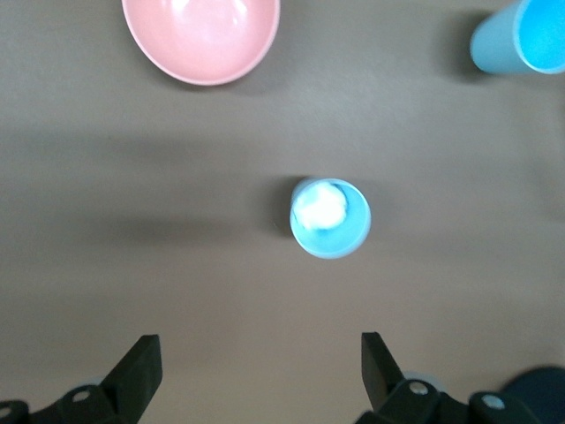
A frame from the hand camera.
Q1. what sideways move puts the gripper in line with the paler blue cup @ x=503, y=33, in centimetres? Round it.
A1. Right by 22 centimetres.

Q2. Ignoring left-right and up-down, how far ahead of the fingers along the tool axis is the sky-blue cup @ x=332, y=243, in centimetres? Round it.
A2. About 20 centimetres.

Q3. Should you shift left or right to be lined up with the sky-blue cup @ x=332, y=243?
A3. Right.

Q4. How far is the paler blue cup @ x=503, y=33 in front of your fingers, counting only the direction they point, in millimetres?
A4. About 174 millimetres.

